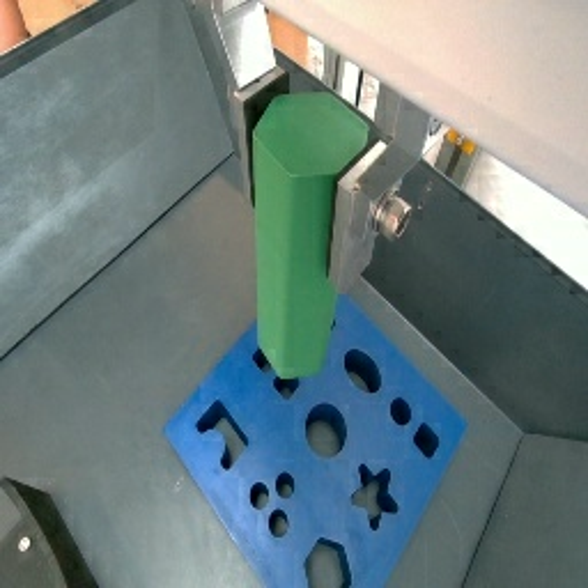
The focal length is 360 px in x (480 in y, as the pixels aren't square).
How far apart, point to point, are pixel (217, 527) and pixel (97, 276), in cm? approximately 30.3 cm
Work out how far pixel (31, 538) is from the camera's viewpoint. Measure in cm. approximately 36.4 cm
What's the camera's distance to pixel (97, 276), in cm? approximately 49.7 cm
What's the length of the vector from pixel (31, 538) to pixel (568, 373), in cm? approximately 56.5 cm
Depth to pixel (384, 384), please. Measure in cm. approximately 39.4 cm
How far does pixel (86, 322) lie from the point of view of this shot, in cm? approximately 46.9 cm
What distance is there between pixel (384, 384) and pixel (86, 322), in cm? approximately 38.3 cm
